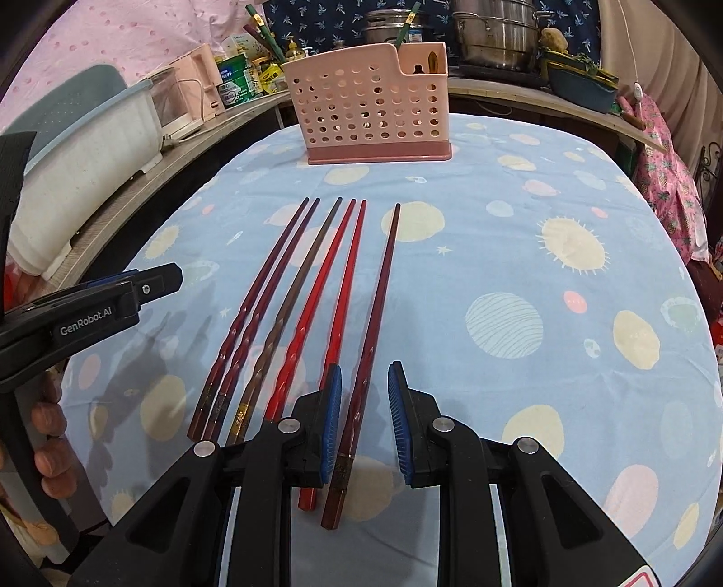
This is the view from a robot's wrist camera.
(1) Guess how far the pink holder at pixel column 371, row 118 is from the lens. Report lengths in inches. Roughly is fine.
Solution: 10in
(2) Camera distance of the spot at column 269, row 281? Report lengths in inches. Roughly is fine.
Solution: 8in
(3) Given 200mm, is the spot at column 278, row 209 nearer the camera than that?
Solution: no
